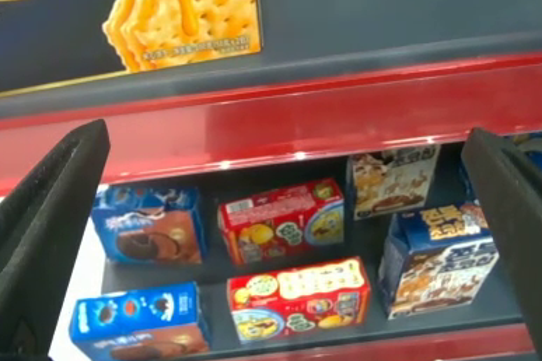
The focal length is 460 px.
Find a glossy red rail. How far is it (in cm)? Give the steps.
Location: (334, 119)
Edge pixels: (247, 90), (256, 165)
Span in pixels = √((256 - 247)² + (165 - 90)²) = 76 px
Physical span ≈ 3.9 cm
Depth = focal length × physical span / span in pixels = 460 × 3.9 / 76 = 23.6 cm
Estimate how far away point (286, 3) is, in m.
0.258
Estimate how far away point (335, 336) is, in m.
0.502
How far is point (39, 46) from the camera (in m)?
0.213
